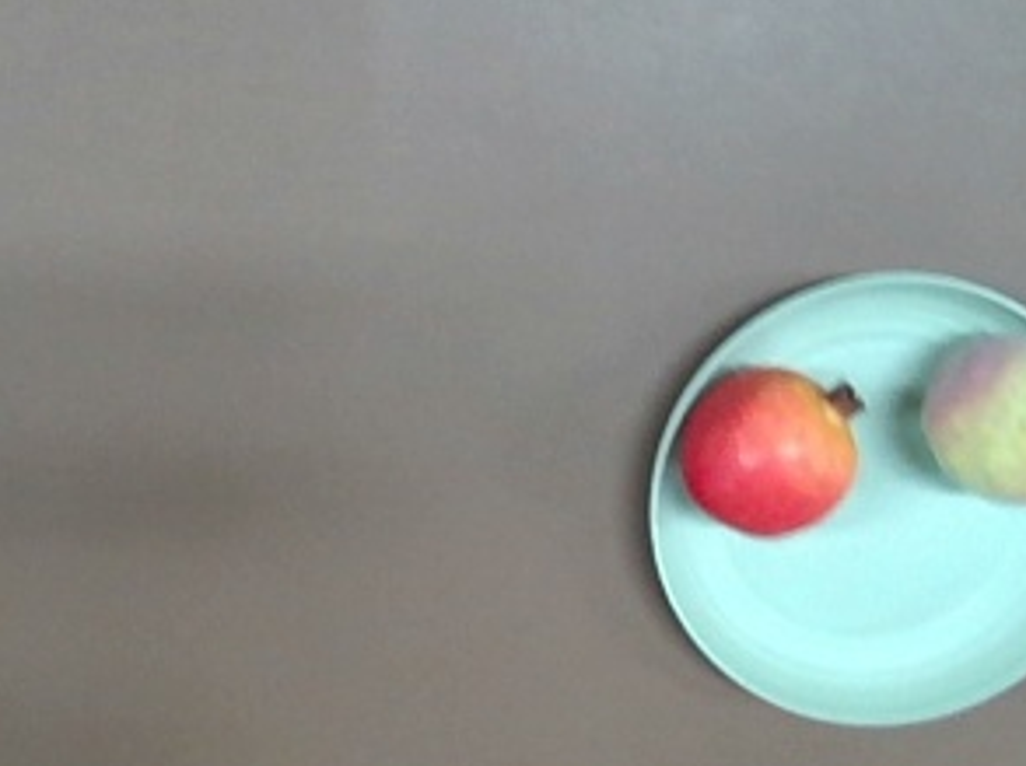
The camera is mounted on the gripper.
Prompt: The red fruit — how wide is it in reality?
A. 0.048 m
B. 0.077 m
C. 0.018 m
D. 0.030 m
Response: B

